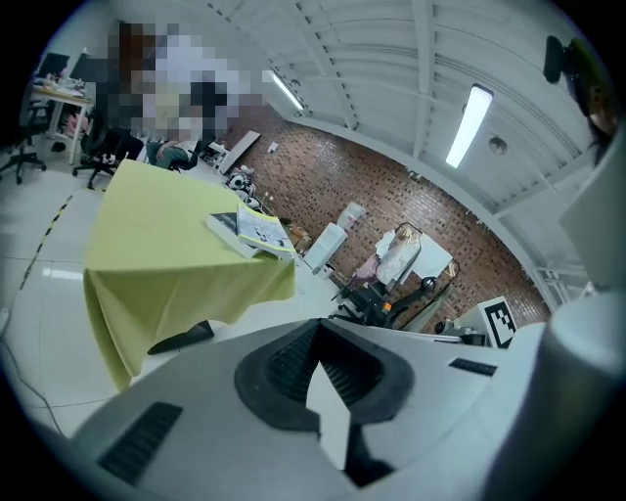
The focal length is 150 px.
Q1. Estimate the distance from the camera to the point at (313, 262). Roughly is fine.
A1. Approx. 2.5 m.

Q2. How far is the point at (404, 305) from where the picture was taken? Roughly is fine.
A2. Approx. 1.4 m.

Q3. Which one is more in the foreground, the point at (280, 264) or the point at (317, 207)?
A3. The point at (280, 264).

Q4. I want the one farther from the camera, the point at (367, 300) or the point at (247, 165).
A4. The point at (247, 165).

Q5. Depth estimate for the point at (356, 217), please. Roughly is fine.
A5. Approx. 2.5 m.

Q6. What's the distance between the point at (247, 165) and the point at (313, 262)? Roughly is fine.
A6. Approx. 3.9 m.

